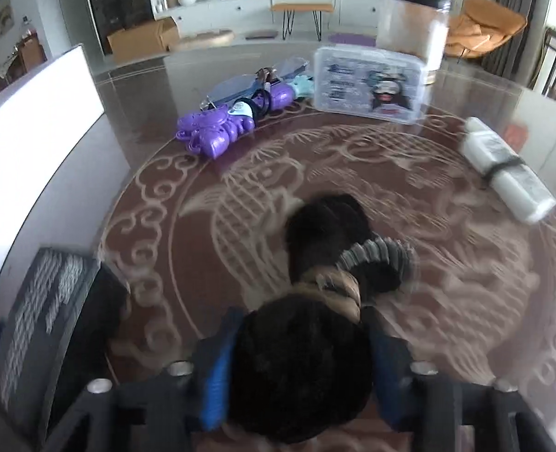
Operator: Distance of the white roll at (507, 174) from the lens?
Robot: 16.1 cm
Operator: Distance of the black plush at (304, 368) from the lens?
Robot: 8.5 cm
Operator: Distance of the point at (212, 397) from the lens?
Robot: 6.9 cm
